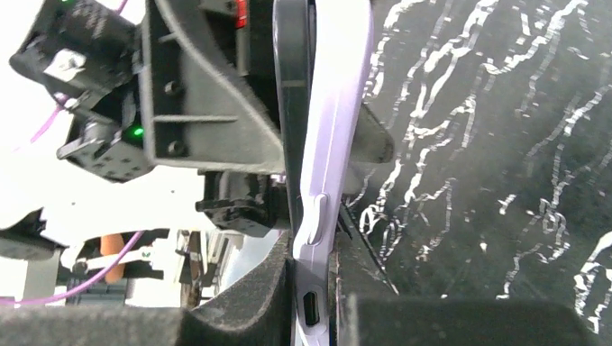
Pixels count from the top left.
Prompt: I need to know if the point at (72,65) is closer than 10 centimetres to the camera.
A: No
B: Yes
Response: A

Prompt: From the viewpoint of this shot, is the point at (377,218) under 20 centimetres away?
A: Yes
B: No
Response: B

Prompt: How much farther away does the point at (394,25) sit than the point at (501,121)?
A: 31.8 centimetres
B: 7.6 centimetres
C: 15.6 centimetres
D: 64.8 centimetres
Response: C

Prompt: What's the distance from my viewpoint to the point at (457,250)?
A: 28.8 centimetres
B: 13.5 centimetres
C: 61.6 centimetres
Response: A

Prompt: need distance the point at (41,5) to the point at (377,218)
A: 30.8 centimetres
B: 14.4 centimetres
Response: A

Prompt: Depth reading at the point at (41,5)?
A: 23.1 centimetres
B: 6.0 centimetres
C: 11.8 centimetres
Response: A

